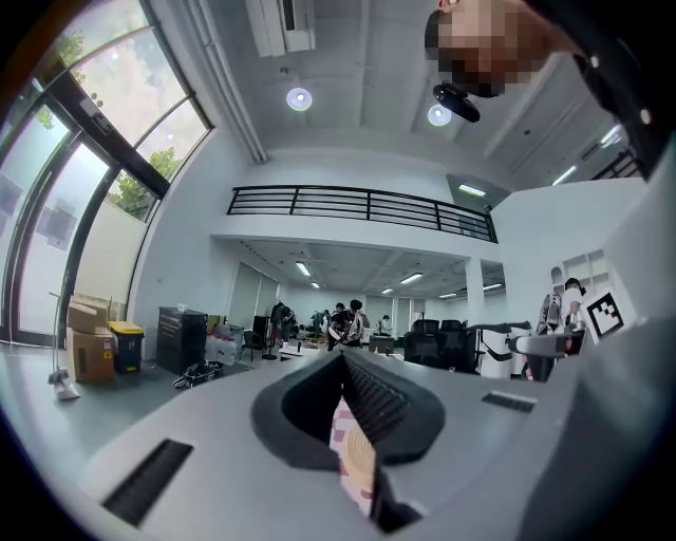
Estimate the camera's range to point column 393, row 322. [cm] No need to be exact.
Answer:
588 centimetres from the camera.
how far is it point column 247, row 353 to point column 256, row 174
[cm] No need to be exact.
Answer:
469 centimetres or so.
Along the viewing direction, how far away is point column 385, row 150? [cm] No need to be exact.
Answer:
335 centimetres or so.
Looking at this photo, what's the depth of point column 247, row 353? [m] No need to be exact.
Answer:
It's roughly 3.67 metres from the lens.
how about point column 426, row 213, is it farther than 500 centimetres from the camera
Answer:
No.
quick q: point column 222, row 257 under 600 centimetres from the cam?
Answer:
Yes.
